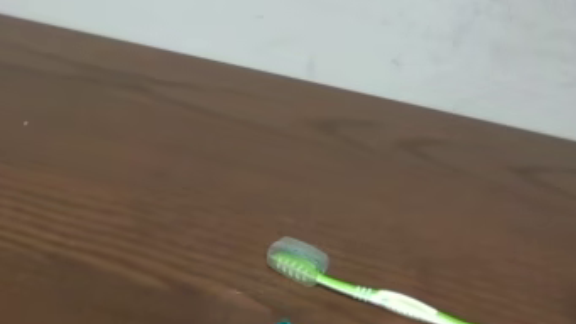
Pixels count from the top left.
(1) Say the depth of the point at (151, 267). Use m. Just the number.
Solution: 0.342
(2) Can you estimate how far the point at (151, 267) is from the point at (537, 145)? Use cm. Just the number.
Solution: 43.7
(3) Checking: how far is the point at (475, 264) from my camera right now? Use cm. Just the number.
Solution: 39.5
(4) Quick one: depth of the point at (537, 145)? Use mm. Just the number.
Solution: 584
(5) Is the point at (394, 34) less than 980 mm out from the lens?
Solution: Yes.
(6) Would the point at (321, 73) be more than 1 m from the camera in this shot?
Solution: No.
